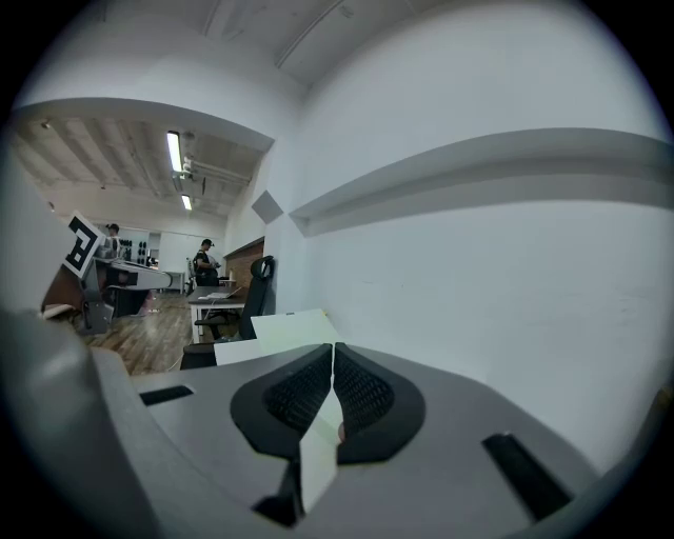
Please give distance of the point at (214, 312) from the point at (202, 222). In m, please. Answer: 3.719 m
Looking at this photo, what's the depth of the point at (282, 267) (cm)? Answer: 105.6 cm
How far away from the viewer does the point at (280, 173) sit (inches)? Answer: 40.7 in
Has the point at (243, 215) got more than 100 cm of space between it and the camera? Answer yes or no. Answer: Yes
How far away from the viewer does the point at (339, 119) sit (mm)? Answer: 752 mm
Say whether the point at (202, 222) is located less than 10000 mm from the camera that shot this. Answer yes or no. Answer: Yes
